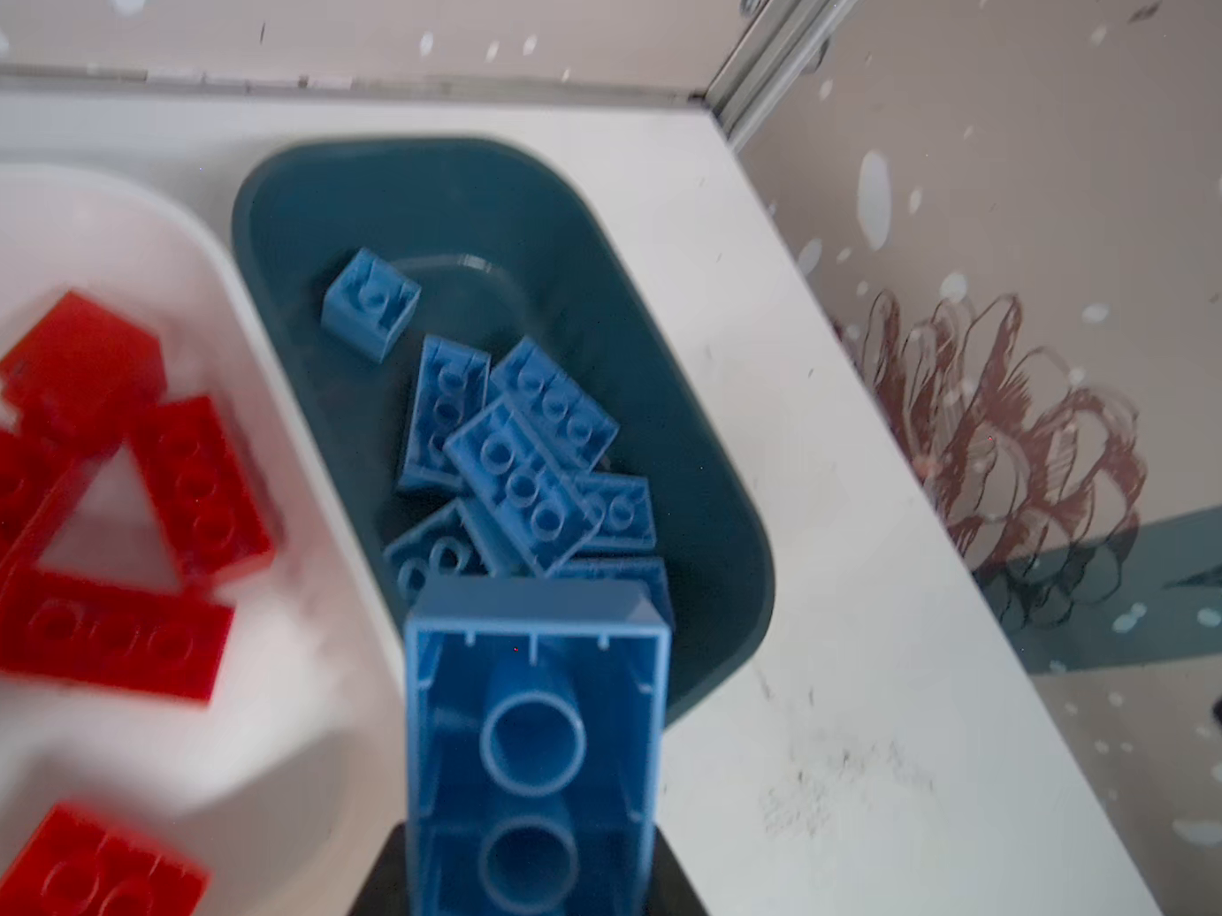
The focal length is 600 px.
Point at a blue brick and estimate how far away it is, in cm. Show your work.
Position in the image: (534, 660)
Opposite edges: (408, 814), (653, 814)
Size in pixels = 653 - 408 = 245 px
Real size: about 3.1 cm
Distance from the camera = focal length * real size / size in pixels = 600 * 3.1 / 245 = 7.6 cm
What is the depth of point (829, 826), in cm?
30.3
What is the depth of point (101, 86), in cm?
29.4
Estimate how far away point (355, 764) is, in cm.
21.8
